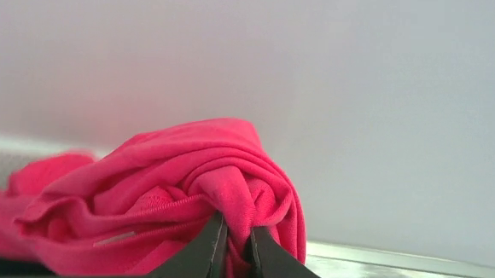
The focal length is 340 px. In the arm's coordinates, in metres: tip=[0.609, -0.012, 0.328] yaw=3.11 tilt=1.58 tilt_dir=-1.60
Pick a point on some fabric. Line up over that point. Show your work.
Fabric: pixel (74, 213)
Where the gripper would land: (236, 219)
Error right in the picture ~ -0.074 m
Error up in the picture ~ 0.006 m
Picture right, in the arm's axes = (cos(yaw), sin(yaw)) = (cos(3.11), sin(3.11)) = (-1.000, 0.032)
Picture up, in the arm's axes = (-sin(yaw), cos(yaw)) = (-0.032, -1.000)
Move = error right * picture right + error up * picture up = -0.074 * (-1.000, 0.032) + 0.006 * (-0.032, -1.000) = (0.074, -0.008) m
Goal = tip + move = (0.609, -0.012) + (0.074, -0.008) = (0.683, -0.020) m
Length of the move = sqrt(0.074**2 + (-0.008)**2) = 0.074 m
Lined up to begin with (within 0.02 m)? 0.074 >= 0.02, so no
